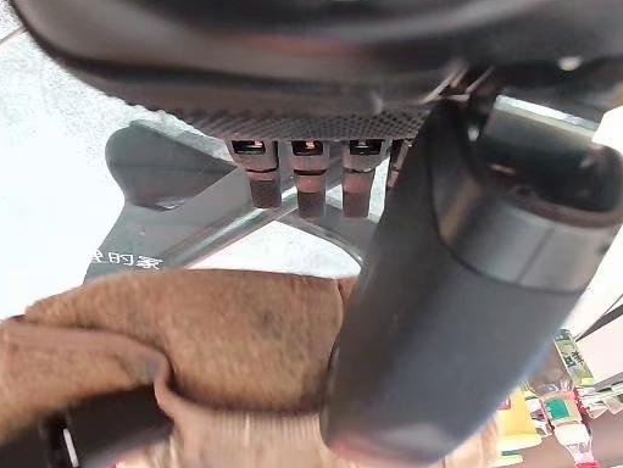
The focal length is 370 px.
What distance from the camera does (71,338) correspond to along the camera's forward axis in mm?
149

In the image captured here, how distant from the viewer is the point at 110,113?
2.315ft

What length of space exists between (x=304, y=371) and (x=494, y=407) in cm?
9.0

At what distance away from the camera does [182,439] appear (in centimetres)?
14.4

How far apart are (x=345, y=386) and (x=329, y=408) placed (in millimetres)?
13

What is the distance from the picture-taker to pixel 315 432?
0.14 meters

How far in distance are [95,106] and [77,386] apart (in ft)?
2.25

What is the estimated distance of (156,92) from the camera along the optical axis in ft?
0.21

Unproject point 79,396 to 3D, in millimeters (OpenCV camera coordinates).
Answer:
(-86, 61, 144)

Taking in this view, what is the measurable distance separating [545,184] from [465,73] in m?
0.02

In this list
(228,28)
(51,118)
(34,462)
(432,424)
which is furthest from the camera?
(51,118)

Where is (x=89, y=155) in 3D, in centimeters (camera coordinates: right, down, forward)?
(-44.7, -15.9, 78.1)

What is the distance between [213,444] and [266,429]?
21 millimetres

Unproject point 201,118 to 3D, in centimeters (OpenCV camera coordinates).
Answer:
(-2.1, -2.2, 7.3)

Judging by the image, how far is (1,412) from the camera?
0.469ft

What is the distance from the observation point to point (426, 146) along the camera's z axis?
0.06 m

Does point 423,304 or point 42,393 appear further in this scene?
point 42,393

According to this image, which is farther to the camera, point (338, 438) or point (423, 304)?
point (338, 438)

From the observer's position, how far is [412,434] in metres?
0.08

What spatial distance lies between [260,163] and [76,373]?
105 mm

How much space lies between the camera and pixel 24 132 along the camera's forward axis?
0.73 m

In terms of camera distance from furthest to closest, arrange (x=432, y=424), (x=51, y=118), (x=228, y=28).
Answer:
(x=51, y=118)
(x=432, y=424)
(x=228, y=28)
